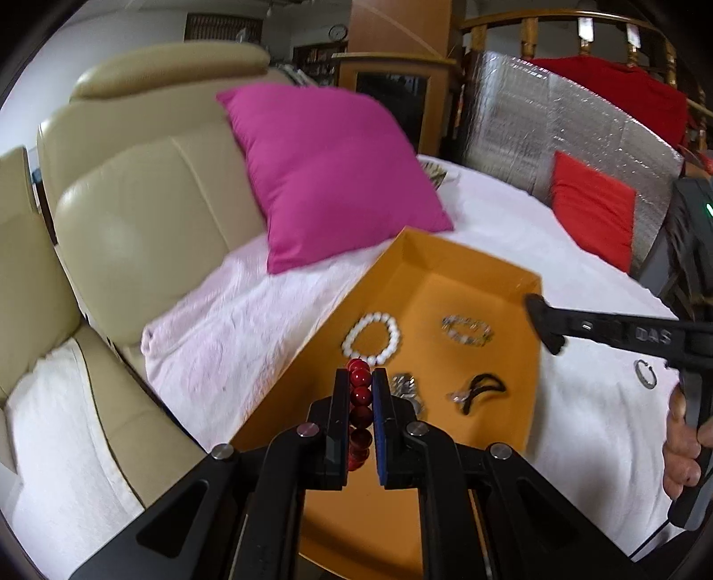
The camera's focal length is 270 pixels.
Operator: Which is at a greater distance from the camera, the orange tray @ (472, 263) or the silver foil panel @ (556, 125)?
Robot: the silver foil panel
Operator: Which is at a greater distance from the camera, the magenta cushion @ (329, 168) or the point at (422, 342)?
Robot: the magenta cushion @ (329, 168)
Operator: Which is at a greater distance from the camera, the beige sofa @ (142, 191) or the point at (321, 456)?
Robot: the beige sofa @ (142, 191)
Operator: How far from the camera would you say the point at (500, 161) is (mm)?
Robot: 904 millimeters
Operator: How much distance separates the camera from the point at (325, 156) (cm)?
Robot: 35.7 centimeters
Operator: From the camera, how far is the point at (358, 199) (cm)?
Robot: 38.6 centimeters
